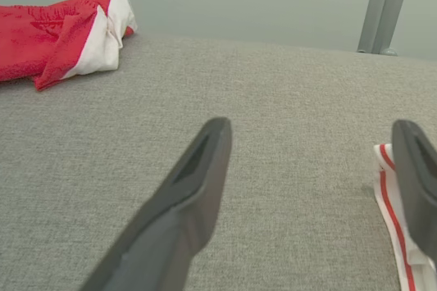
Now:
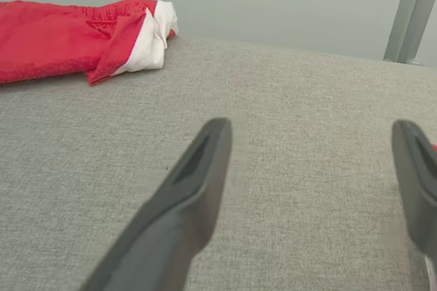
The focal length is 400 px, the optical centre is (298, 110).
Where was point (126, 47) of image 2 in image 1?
[75, 48]
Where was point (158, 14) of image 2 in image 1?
[112, 11]
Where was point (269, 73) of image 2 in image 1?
[233, 70]
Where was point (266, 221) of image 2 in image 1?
[226, 232]
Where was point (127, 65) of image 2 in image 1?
[77, 67]
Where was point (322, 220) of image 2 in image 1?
[287, 227]
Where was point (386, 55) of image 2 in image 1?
[360, 46]
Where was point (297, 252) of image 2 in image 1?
[260, 263]
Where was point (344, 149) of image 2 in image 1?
[312, 148]
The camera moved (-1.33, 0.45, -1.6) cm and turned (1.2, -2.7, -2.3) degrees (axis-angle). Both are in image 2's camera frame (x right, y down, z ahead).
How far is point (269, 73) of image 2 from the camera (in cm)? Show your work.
Same point in image 1: (233, 70)
Lens distortion: small
Without the rotation = (233, 70) rotated by (-1.2, 2.7, 2.3) degrees = (254, 76)
Shift in x = 254 − 269 = -15 px
Pixels from centre = 254 − 298 = -44 px
Depth = (focal length × move right − pixels from centre × move ahead) ÷ shift = (400 × (-1.33) − (-44) × (-1.6)) ÷ (-15) = (-532 − 70.4) ÷ (-15) = -602.4 ÷ (-15) = 40.2 cm
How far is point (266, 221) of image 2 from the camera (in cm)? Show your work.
Same point in image 1: (226, 232)
Lens distortion: small
Without the rotation = (226, 232) rotated by (-1.2, 2.7, 2.3) degrees = (240, 238)
Shift in x = 240 − 266 = -26 px
Pixels from centre = 240 − 298 = -58 px
Depth = (focal length × move right − pixels from centre × move ahead) ÷ shift = (400 × (-1.33) − (-58) × (-1.6)) ÷ (-26) = (-532 − 92.8) ÷ (-26) = -624.8 ÷ (-26) = 24.0 cm
